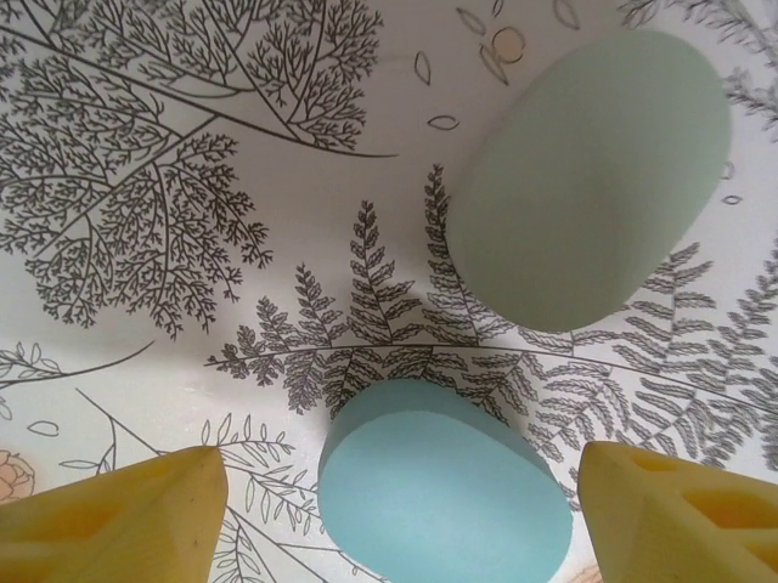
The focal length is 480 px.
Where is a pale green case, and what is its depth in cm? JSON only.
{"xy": [596, 176], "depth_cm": 8.7}
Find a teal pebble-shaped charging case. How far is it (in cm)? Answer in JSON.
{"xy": [444, 486], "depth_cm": 9.8}
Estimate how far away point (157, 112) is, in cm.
10.2
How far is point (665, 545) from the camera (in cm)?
6.7
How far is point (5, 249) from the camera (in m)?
0.11
